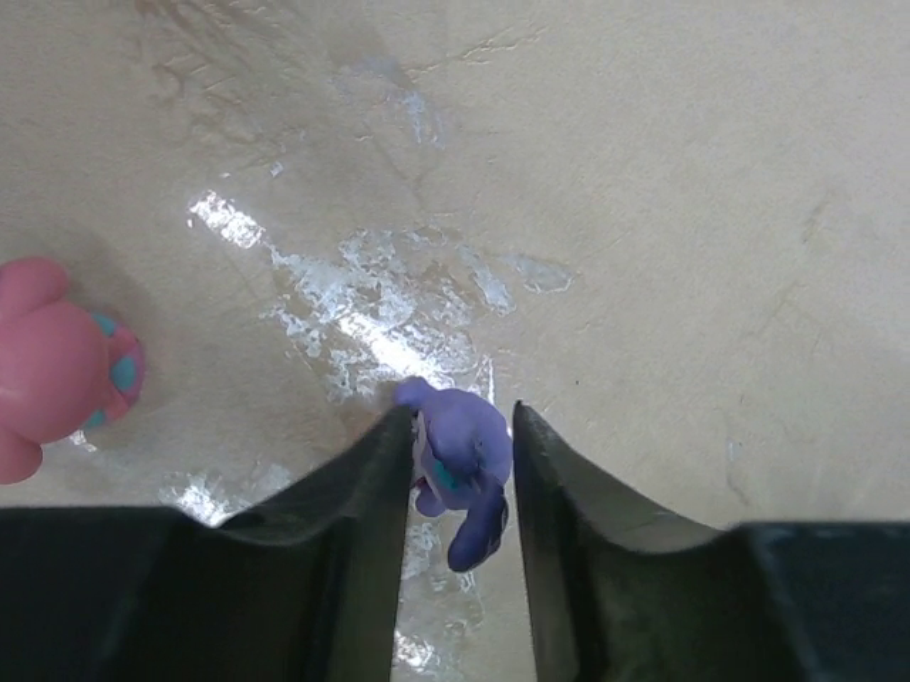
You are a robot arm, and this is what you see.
Measured at the fingertips, my distance to the small purple toy at (462, 446) is 0.9 centimetres.
Lining my fingers up with the pink toy at (59, 372) takes a sideways move of 10.2 centimetres to the left.
The distance from the camera to the pink toy at (59, 372) is 14.0 centimetres.
